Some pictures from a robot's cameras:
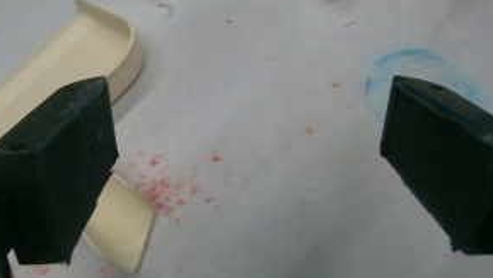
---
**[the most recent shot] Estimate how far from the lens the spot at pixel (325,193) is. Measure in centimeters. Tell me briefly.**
It's 15.7cm away.

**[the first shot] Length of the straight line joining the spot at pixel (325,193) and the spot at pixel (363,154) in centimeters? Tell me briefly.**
Around 2.5cm.

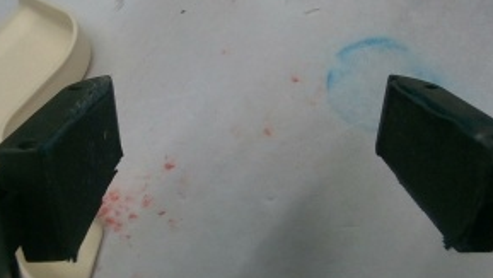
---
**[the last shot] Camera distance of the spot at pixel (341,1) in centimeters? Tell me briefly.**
I'd estimate 18.7cm.

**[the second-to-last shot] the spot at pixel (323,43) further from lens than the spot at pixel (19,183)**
yes

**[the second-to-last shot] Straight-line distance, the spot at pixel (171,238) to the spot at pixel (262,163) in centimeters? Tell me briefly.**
Estimated: 5.2cm.

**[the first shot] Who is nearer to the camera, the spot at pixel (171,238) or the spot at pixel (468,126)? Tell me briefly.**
The spot at pixel (468,126) is closest.

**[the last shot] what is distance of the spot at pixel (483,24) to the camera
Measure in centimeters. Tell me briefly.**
Estimated at 16.4cm.

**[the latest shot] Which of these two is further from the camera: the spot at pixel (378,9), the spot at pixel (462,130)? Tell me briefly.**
the spot at pixel (378,9)

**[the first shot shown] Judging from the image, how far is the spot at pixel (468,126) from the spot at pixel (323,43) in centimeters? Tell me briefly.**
13.2cm or so.

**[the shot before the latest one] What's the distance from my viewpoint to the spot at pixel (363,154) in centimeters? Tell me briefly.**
Somewhere near 16.3cm.

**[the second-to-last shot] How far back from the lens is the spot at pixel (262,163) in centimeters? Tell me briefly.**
Around 17.1cm.

